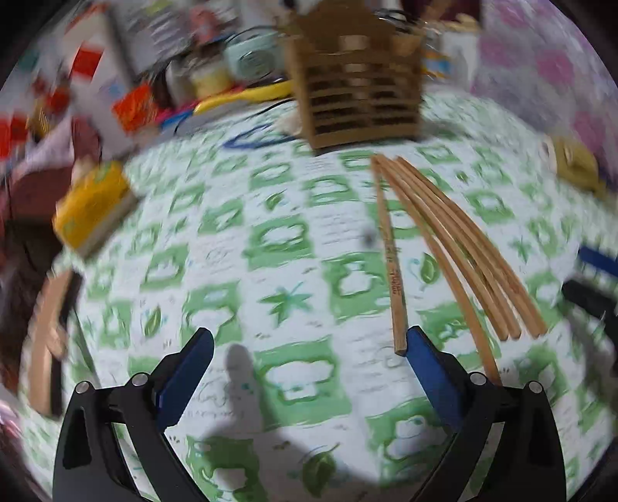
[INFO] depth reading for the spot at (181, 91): 25.3 inches
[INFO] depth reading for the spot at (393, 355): 4.3 inches
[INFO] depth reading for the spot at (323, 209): 7.2 inches
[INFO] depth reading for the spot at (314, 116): 8.4 inches
